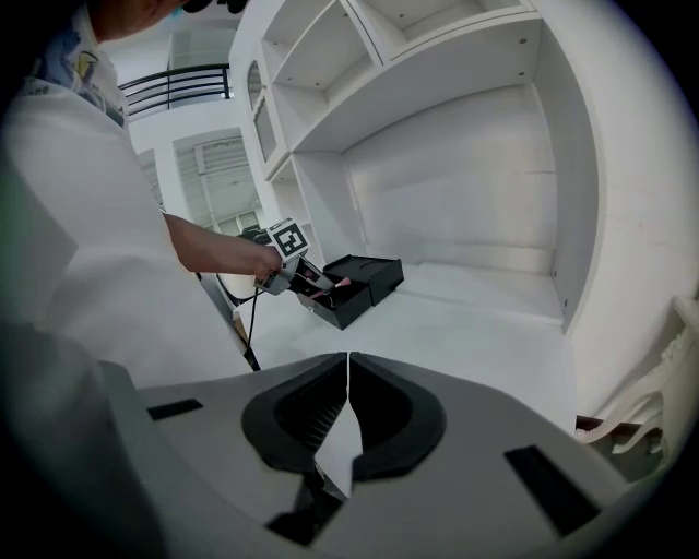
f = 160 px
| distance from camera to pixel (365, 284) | 16 inches |
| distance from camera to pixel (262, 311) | 22 inches |
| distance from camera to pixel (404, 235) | 23 inches |
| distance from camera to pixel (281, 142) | 18 inches |
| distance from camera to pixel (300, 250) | 13 inches |
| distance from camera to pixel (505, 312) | 10 inches |
